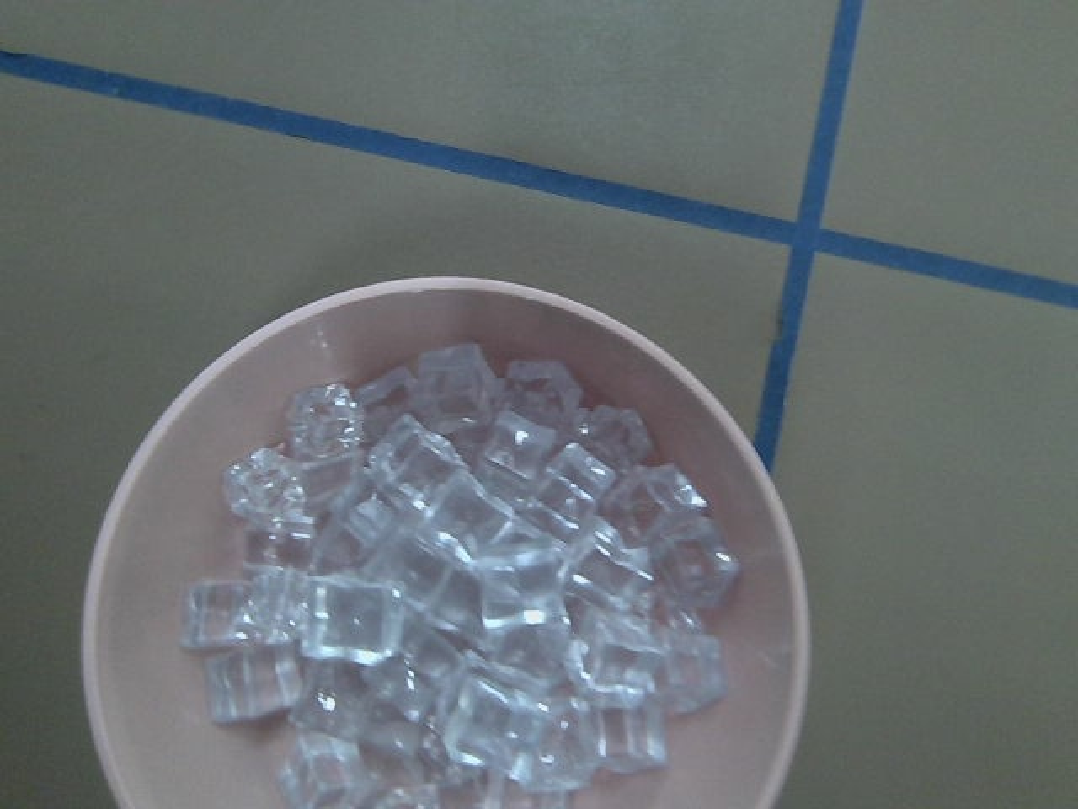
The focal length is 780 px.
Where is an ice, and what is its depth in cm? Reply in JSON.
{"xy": [253, 681], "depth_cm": 26.0}
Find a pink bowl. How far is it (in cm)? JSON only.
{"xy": [165, 538], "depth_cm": 24.1}
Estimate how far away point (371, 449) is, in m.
0.270
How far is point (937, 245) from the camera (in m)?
0.326
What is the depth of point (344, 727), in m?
0.263
